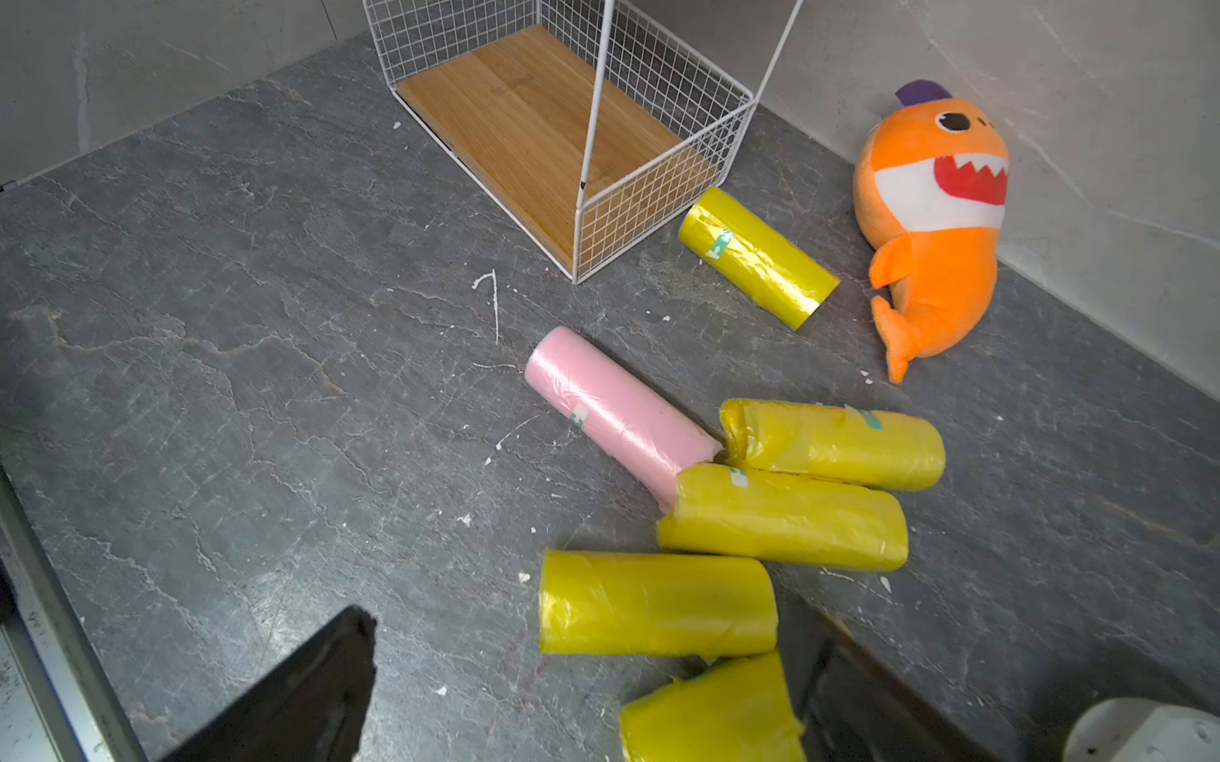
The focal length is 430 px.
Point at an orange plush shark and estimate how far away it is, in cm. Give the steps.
Location: (934, 160)
Opposite edges: (915, 357), (939, 86)
Size in the image = √((939 − 915)² + (357 − 86)²) = 272 px
Actual size ≈ 21.7 cm
Distance = focal length × actual size / size in the image = 430 × 21.7 / 272 = 34.3 cm
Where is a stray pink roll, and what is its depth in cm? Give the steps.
Location: (650, 437)
Opposite edges: (536, 348), (682, 469)
Size in the image = √((682 − 536)² + (469 − 348)²) = 190 px
Actual size ≈ 12.3 cm
Distance = focal length × actual size / size in the image = 430 × 12.3 / 190 = 27.8 cm
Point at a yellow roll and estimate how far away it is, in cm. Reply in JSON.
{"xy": [645, 604], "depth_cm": 23.3}
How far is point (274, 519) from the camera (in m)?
0.276
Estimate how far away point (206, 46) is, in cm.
46.2
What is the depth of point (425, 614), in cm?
26.1
